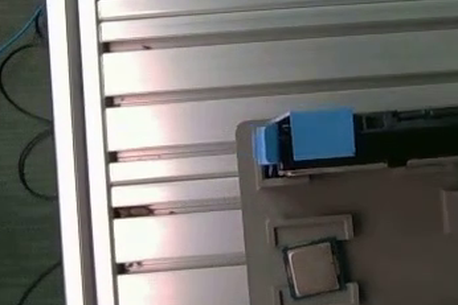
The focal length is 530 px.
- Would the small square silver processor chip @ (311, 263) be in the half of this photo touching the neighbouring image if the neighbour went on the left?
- no
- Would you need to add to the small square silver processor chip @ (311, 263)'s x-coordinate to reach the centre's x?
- no
